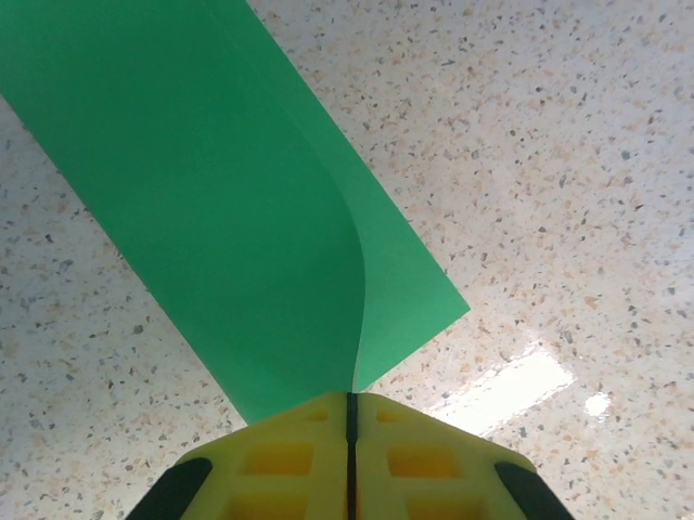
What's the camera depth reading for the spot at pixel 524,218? 167 millimetres.
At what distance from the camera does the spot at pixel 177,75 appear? The camera is 162 millimetres from the spot at pixel 177,75.
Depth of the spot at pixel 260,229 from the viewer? Depth: 162 millimetres.
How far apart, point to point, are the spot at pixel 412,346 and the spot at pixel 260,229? Roughly 74 millimetres.
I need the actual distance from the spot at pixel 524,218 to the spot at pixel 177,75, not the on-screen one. Approximately 147 millimetres.
